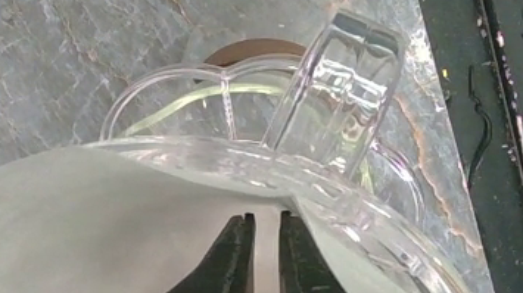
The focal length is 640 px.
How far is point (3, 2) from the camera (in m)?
0.302
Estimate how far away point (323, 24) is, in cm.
29.3
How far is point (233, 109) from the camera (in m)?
0.310
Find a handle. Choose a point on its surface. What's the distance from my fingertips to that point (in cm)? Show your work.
Where the fingertips would meet: pixel (266, 224), depth ≈ 14.9 cm
Handle: pixel (339, 94), depth ≈ 30.3 cm
Ahead = object depth - fingertip depth = 30.3 - 14.9 = 15.4 cm
Right of the fingertips ≈ 3.3 cm
Down from the fingertips ≈ -4.2 cm
Total distance = √(ahead² + right² + down²) = √(15.4² + 3.3² + (-4.2)²) = 16.3 cm
